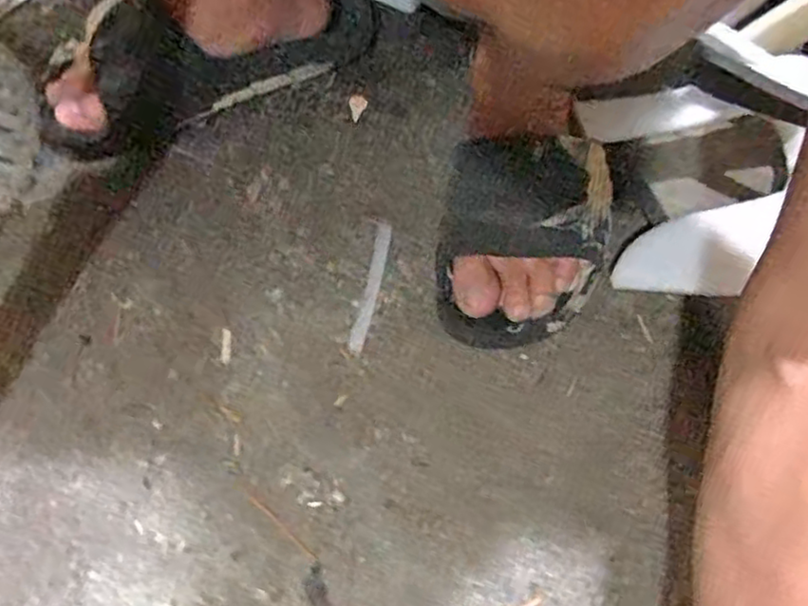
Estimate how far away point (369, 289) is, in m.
0.481
